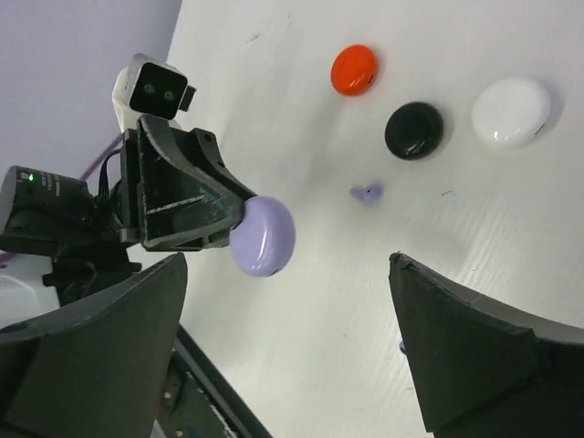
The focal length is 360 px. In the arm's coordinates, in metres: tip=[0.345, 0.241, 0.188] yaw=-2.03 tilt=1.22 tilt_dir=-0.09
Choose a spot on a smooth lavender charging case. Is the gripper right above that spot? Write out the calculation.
Smooth lavender charging case: pixel (262, 242)
Spot straight below the gripper: (450, 272)
Error right in the picture ≈ -0.046 m
Error up in the picture ≈ 0.013 m
Picture right, in the arm's axes = (cos(yaw), sin(yaw)) = (cos(-2.03), sin(-2.03)) = (-0.443, -0.896)
Picture up, in the arm's axes = (-sin(yaw), cos(yaw)) = (0.896, -0.443)
Move = error right × picture right + error up × picture up = -0.046 × (-0.443, -0.896) + 0.013 × (0.896, -0.443) = (0.032, 0.035) m
New position = tip + move = (0.345, 0.241) + (0.032, 0.035) = (0.377, 0.276) m
Length of the move = √(0.032² + 0.035²) = 0.047 m
Lined up (within 0.02 m)? 0.047 ≥ 0.02, so no
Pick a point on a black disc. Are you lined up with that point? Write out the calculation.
Black disc: pixel (414, 130)
Spot straight below the gripper: (450, 272)
Error right in the picture ≈ -0.012 m
Error up in the picture ≈ 0.114 m
Picture right, in the arm's axes = (cos(yaw), sin(yaw)) = (cos(-2.03), sin(-2.03)) = (-0.443, -0.896)
Picture up, in the arm's axes = (-sin(yaw), cos(yaw)) = (0.896, -0.443)
Move = error right × picture right + error up × picture up = -0.012 × (-0.443, -0.896) + 0.114 × (0.896, -0.443) = (0.107, -0.040) m
New position = tip + move = (0.345, 0.241) + (0.107, -0.040) = (0.452, 0.201) m
Length of the move = √(0.107² + (-0.040)²) = 0.114 m
Lined up (within 0.02 m)? 0.114 ≥ 0.02, so no
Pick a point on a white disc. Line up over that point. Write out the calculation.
White disc: pixel (512, 109)
Spot straight below the gripper: (450, 272)
Error right in the picture ≈ 0.058 m
Error up in the picture ≈ 0.107 m
Picture right, in the arm's axes = (cos(yaw), sin(yaw)) = (cos(-2.03), sin(-2.03)) = (-0.443, -0.896)
Picture up, in the arm's axes = (-sin(yaw), cos(yaw)) = (0.896, -0.443)
Move = error right × picture right + error up × picture up = 0.058 × (-0.443, -0.896) + 0.107 × (0.896, -0.443) = (0.070, -0.099) m
New position = tip + move = (0.345, 0.241) + (0.070, -0.099) = (0.415, 0.142) m
Length of the move = √(0.070² + (-0.099)²) = 0.121 m
Lined up already (within 0.02 m)? 0.121 ≥ 0.02, so no
